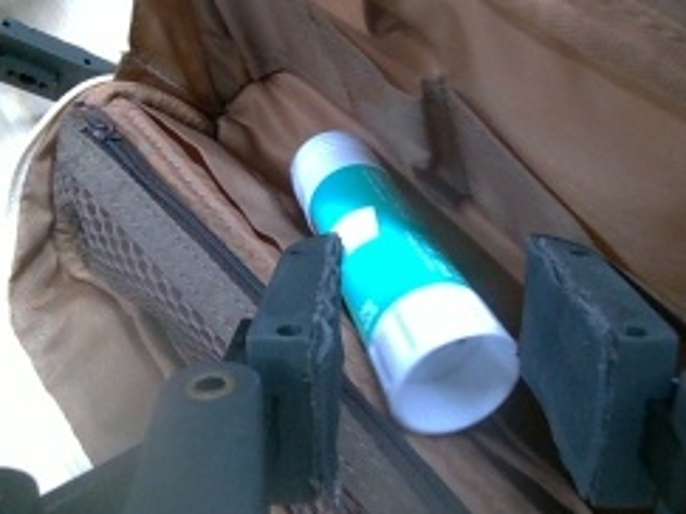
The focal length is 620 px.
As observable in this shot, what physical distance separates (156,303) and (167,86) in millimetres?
82

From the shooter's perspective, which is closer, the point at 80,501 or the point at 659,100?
the point at 80,501

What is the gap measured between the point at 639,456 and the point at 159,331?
0.127m

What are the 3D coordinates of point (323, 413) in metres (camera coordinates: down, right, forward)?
(0.020, -0.002, 0.078)

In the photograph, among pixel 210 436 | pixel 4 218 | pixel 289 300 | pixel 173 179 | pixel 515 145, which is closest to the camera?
pixel 210 436

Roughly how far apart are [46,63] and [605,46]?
8.01 inches

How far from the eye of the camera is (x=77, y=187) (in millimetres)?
160

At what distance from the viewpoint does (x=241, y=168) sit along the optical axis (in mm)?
192

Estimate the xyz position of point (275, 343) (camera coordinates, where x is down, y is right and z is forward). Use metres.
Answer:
(0.010, -0.008, 0.074)

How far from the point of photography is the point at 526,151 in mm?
116

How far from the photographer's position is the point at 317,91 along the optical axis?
7.31 inches

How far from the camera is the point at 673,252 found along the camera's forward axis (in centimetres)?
9.5

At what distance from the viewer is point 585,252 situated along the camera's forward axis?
0.090 meters

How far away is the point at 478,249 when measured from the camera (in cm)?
13.7

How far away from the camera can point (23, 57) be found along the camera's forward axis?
0.223 m

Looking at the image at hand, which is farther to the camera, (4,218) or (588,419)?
(4,218)

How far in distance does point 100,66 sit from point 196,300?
5.46 inches

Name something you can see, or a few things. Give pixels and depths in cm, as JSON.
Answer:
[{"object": "white-and-teal tube", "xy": [396, 286], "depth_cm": 10.5}]
